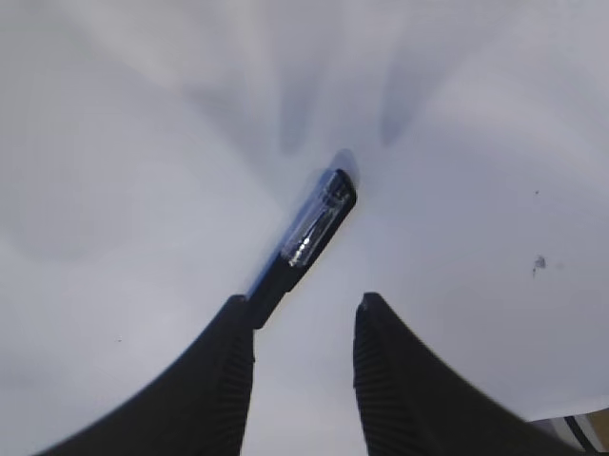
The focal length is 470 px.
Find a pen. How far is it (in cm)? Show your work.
Position in the image: (333, 199)
Edges: (284, 239), (315, 260)
Span in pixels = sqrt((315 - 284)^2 + (260 - 239)^2) = 37 px
Physical span: about 1.3 cm
Distance = focal length * physical span / span in pixels = 470 * 1.3 / 37 = 16.5 cm
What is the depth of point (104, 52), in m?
0.141
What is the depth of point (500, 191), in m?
0.171
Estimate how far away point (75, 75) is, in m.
0.143
